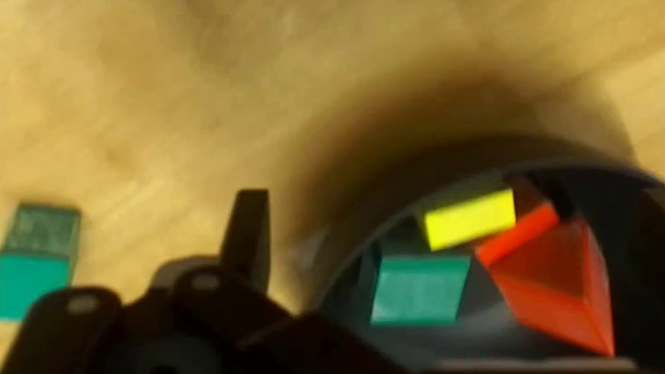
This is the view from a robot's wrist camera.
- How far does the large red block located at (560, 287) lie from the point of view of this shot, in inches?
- 10.6 inches.
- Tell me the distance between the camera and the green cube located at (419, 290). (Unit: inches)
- 11.4 inches.
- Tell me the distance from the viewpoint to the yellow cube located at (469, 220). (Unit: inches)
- 10.6 inches.
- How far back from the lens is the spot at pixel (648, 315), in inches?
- 11.7 inches.
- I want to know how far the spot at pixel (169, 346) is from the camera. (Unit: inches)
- 4.4 inches.
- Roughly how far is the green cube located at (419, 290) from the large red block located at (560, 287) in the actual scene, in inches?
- 2.3 inches.
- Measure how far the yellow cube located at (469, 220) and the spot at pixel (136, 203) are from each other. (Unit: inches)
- 5.4 inches.
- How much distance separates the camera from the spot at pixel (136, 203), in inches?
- 10.9 inches.
